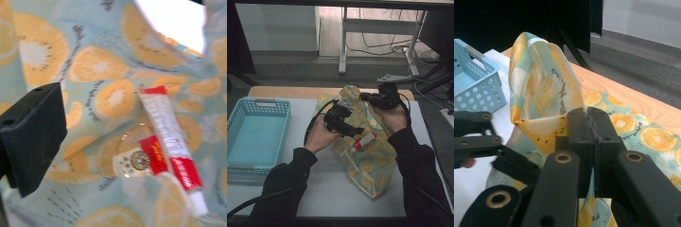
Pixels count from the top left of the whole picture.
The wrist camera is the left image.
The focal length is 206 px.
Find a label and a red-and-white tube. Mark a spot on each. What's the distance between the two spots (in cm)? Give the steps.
Label: pixel (132, 160), depth ≈ 18.8 cm
Red-and-white tube: pixel (169, 142), depth ≈ 18.1 cm
Difference across the image ≈ 3.8 cm
Depth difference = 18.8 - 18.1 = 0.7 cm
Total distance = sqrt(difference across the image^2 + depth difference^2) = sqrt(3.8^2 + 0.7^2) = 3.9 cm
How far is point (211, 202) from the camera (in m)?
0.193
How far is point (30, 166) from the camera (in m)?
0.073
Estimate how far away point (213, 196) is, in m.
0.196
